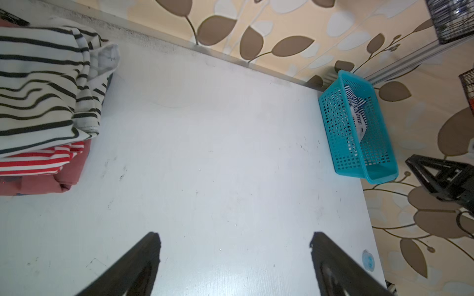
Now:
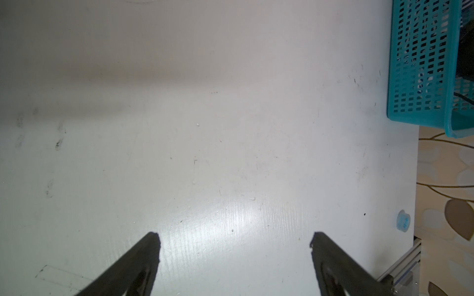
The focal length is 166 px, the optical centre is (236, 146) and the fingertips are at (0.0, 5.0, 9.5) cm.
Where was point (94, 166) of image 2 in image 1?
[137, 191]
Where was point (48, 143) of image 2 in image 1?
[116, 176]
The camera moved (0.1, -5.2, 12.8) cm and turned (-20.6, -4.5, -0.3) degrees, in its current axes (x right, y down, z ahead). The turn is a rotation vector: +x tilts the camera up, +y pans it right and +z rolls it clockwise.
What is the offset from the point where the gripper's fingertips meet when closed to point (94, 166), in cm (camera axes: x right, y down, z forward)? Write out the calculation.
Same point in image 1: (137, 191)
Lens distortion: small
With the camera's turn undone = (137, 191) rotated by (20.6, 4.5, 0.3) degrees = (156, 129)
Parallax in x = 156 − 94 = 62 px
Pixels from centre = 156 − 236 = -80 px
Depth = (focal length × move right − pixels from centre × move ahead) / parallax = (166 × 0.1 − (-80) × 12.8) / 62 = (16.6 − (-1024)) / 62 = 1040.6 / 62 = 16.8 cm
Right of the camera ≈ -14.5 cm
Down from the camera ≈ 1.8 cm
Offset = (right, down, depth) − fingertips = (-14.5, 1.8, 16.8) − (0.0, 5.0, 9.5) = (-14.5, -3.2, 7.3) cm
Between the fingers? no
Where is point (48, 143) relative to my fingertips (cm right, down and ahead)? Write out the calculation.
Same point in image 1: (116, 176)
Lens distortion: small
With the camera's turn undone = (116, 176) rotated by (20.6, 4.5, 0.3) degrees = (135, 115)
Parallax in x = 135 − 48 = 87 px
Pixels from centre = 135 − 236 = -101 px
Depth = (focal length × move right − pixels from centre × move ahead) / parallax = (166 × 0.1 − (-101) × 12.8) / 87 = (16.6 − (-1292.8)) / 87 = 1309.4 / 87 = 15.1 cm
Right of the camera = (x − centre x) × depth / focal length = (48 − 236) × 15.1 / 166 = -17.1 cm
Down from the camera = (y − centre y) × depth / focal length = (143 − 146) × 15.1 / 166 = -0.3 cm
Offset = (right, down, depth) − fingertips = (-17.1, -0.3, 15.1) − (0.0, 5.0, 9.5) = (-17.1, -5.3, 5.6) cm
Between the fingers? no
